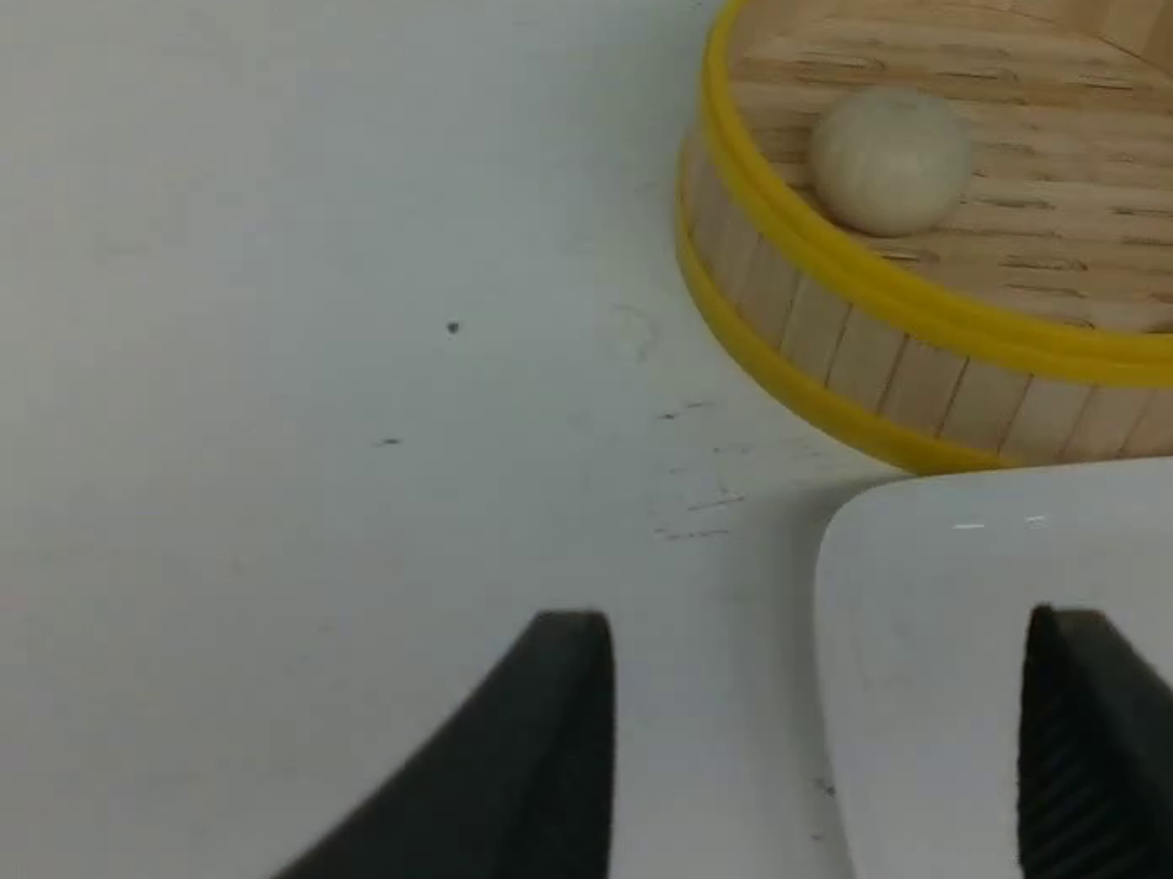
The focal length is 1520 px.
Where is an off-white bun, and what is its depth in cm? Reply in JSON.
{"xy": [894, 142], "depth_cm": 47.3}
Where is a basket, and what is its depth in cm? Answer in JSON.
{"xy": [1133, 58], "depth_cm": 58.6}
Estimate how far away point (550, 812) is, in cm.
9.2
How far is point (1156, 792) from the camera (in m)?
0.087
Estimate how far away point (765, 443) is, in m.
0.458
